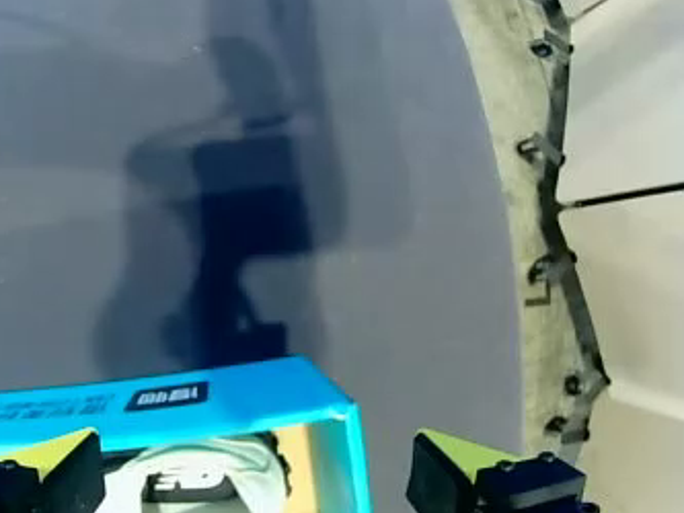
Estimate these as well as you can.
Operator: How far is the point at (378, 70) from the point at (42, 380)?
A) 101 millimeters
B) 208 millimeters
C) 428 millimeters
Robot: C)
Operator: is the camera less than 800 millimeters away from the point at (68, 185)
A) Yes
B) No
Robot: A)
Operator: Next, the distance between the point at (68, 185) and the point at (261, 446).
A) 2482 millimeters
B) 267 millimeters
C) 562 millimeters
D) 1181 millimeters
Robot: B)
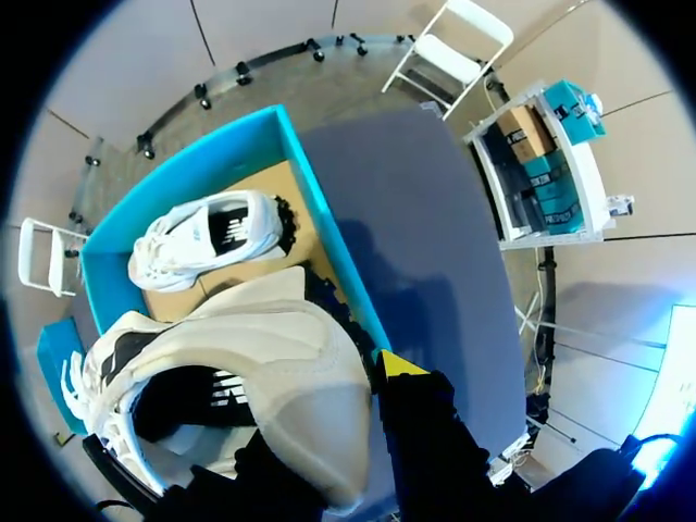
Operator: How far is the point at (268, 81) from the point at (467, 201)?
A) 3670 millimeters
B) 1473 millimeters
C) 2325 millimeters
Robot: B)
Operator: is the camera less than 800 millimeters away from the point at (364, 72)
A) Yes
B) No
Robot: B)
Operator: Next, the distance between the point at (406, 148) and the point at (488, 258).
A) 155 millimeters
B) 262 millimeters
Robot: B)
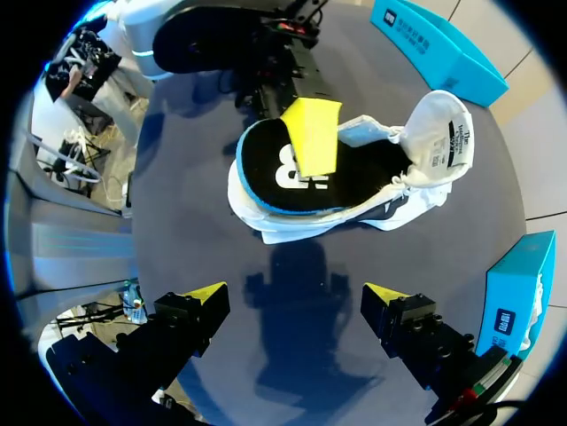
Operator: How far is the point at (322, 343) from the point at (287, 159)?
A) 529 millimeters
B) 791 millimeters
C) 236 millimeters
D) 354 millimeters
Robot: C)
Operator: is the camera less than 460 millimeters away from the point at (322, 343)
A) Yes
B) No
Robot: A)
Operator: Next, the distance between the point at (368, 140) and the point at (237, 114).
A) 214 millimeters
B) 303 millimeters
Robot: A)
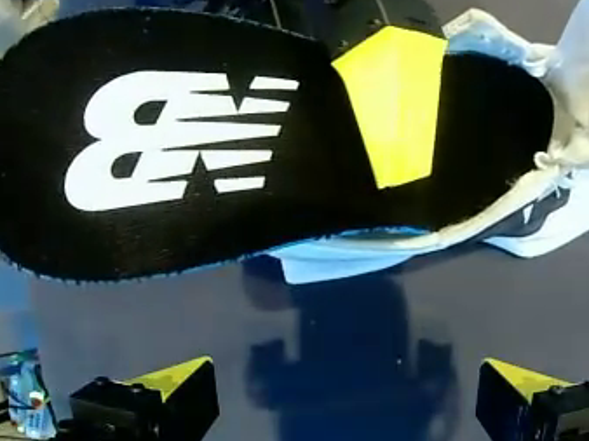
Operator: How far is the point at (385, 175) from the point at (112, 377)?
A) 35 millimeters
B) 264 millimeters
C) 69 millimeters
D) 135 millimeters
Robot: B)
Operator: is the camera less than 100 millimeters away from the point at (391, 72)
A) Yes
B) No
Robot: A)
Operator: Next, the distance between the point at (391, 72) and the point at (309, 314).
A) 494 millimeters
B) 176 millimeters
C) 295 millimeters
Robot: B)
